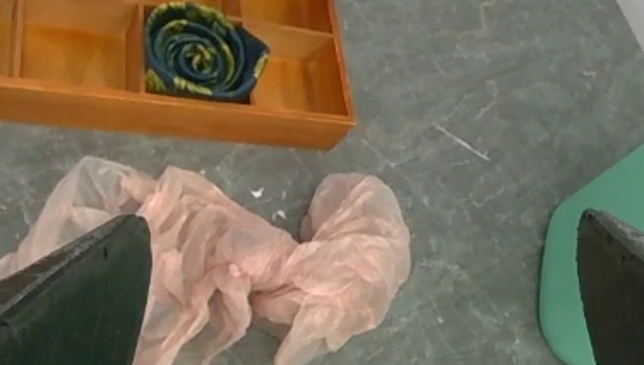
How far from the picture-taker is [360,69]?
0.702 metres

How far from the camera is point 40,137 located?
535mm

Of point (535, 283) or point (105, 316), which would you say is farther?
point (535, 283)

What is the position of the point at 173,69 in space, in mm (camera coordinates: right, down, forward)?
(-110, -85, 559)

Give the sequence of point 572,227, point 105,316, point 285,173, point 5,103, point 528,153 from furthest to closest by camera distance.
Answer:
point 528,153, point 572,227, point 285,173, point 5,103, point 105,316

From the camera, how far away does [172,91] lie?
53.6 centimetres

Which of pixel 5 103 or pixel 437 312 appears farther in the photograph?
pixel 437 312

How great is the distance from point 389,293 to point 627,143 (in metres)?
0.460

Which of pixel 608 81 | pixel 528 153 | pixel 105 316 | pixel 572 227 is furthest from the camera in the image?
pixel 608 81

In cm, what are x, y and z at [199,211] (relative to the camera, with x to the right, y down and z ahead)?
(-8.4, 1.9, 52.3)

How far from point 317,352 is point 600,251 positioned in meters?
0.410

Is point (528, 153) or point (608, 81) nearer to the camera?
point (528, 153)

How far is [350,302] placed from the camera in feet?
1.662

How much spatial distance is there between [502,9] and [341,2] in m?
0.225

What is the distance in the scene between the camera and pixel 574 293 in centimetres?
63.1

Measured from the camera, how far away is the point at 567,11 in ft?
2.973

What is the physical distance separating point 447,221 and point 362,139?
0.107 metres

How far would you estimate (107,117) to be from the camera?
54.4cm

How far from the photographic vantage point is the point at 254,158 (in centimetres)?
60.6

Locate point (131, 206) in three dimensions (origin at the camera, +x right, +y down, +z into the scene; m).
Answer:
(-0.127, 0.015, 0.507)

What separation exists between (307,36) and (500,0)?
326 mm

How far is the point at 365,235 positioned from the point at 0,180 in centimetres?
24.9

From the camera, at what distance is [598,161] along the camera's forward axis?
0.801 metres
